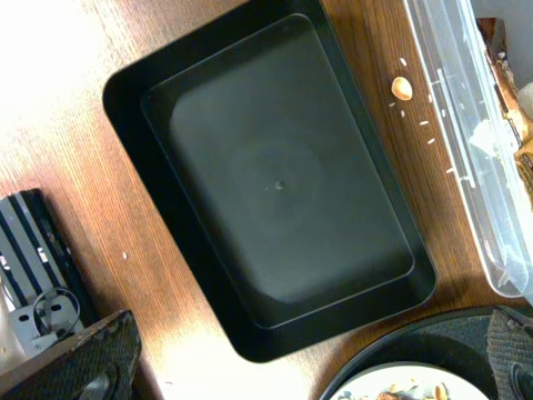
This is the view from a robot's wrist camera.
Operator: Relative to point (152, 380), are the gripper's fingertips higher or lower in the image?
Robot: higher
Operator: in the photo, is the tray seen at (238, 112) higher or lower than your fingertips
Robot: higher
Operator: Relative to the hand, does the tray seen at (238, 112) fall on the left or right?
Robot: left
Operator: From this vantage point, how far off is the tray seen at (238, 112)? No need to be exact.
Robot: 12 in
